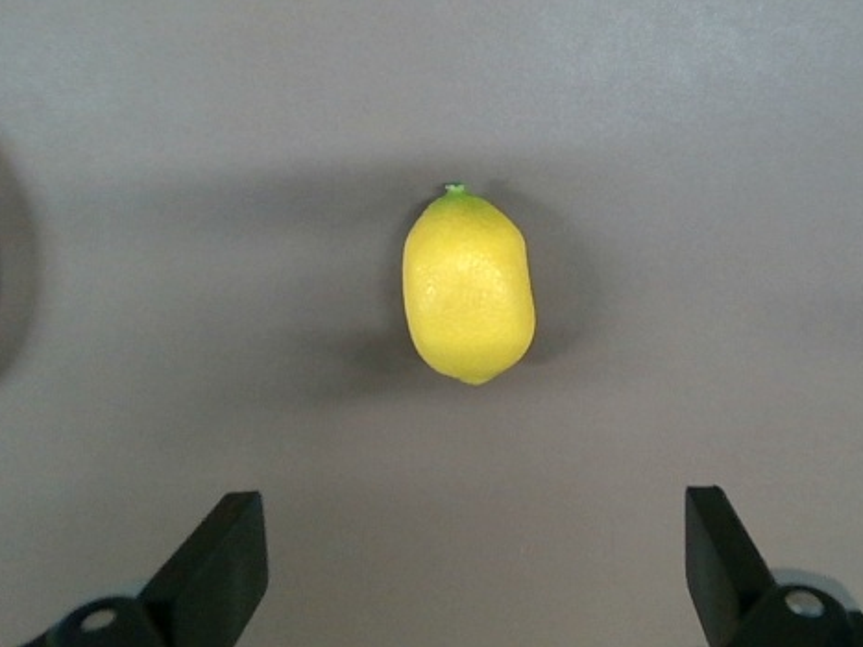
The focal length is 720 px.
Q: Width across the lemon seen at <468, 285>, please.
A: around 2 in
